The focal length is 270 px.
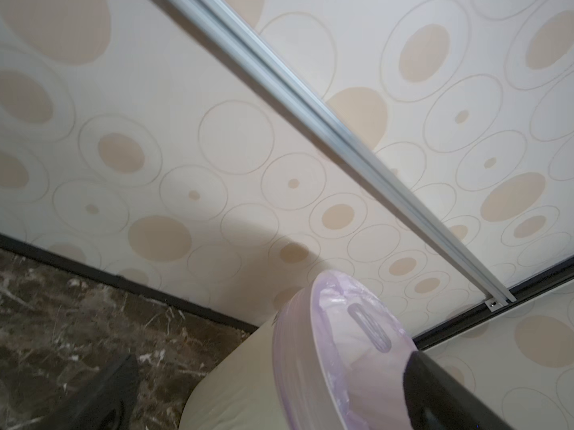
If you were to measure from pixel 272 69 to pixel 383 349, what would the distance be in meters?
0.416

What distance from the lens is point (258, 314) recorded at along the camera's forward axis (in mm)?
647

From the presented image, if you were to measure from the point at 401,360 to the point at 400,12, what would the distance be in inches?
17.14

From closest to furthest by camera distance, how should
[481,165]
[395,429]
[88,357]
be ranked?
[88,357] < [395,429] < [481,165]

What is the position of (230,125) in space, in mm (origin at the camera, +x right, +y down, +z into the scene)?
(-77, -111, 354)

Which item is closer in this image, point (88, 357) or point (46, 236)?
point (88, 357)

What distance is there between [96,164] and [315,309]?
1.120 feet

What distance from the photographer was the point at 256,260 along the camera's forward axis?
528mm

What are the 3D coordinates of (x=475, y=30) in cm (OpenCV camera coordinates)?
(21.6, -20.0, 32.8)

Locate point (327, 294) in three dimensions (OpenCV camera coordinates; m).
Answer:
(0.062, 0.115, 0.420)

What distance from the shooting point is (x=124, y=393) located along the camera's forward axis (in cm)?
8.3

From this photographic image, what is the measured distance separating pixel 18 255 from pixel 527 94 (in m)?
0.766

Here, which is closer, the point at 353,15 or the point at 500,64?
the point at 353,15

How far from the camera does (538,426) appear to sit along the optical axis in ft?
1.973

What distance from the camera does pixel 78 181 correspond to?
366mm

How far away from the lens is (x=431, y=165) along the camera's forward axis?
440mm

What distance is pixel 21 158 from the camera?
33.2cm

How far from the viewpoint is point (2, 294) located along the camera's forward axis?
33.2 centimetres

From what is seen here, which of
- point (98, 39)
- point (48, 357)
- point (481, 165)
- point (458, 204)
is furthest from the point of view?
point (458, 204)

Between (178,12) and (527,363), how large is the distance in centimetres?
92.4

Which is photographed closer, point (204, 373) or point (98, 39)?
point (98, 39)

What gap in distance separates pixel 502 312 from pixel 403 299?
259mm

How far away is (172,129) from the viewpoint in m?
0.345
